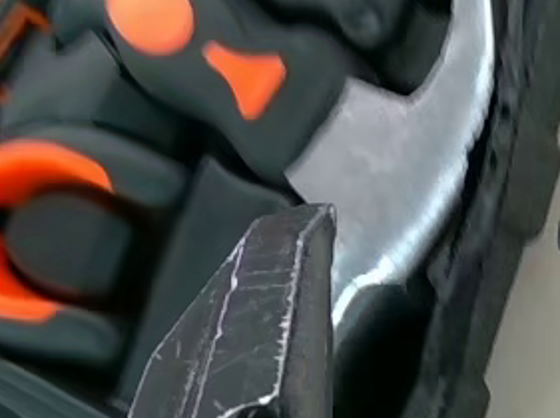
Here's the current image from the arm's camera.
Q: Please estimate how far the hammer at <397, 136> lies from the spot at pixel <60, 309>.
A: Around 0.094 m, point to point.
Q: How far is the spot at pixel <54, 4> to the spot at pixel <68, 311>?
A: They're about 0.095 m apart.
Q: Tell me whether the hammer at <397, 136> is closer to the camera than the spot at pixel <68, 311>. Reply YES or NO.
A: YES.
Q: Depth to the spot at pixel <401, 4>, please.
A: 0.156 m or so.
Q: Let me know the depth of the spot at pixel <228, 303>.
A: Depth: 0.077 m.
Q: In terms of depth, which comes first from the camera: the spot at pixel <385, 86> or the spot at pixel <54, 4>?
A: The nearer one is the spot at pixel <385, 86>.
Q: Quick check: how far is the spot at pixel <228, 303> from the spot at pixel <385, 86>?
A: Estimated: 0.087 m.
